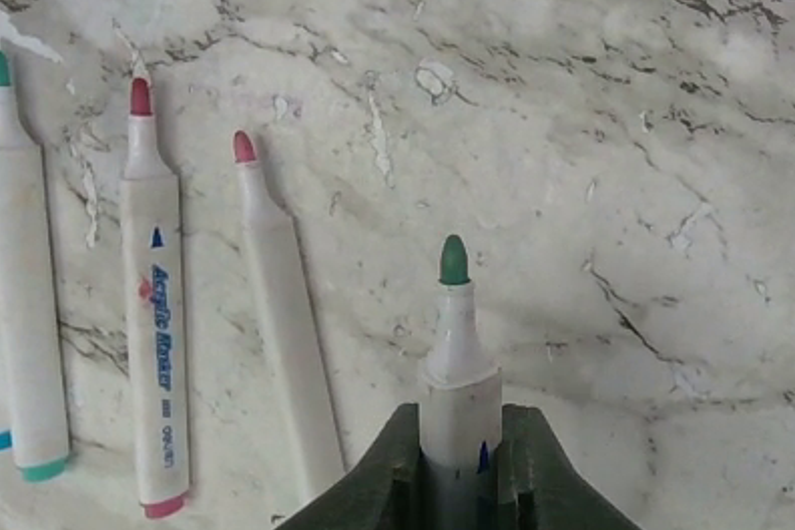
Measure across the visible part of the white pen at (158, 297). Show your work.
Real size ≈ 1.2 cm
Endpoints: (128, 299), (184, 297)
Size in the image = √((184 - 128)² + (299 - 297)²) = 56 px
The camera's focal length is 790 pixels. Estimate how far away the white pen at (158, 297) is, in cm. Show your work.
Depth = focal length × real size / size in the image = 790 × 1.2 / 56 = 16.9 cm
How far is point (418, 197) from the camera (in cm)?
16.7
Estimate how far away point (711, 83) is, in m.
0.146
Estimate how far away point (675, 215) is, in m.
0.157
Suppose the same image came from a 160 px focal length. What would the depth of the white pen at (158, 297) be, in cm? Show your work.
Depth = focal length × real size / size in the image = 160 × 1.2 / 56 = 3.4 cm
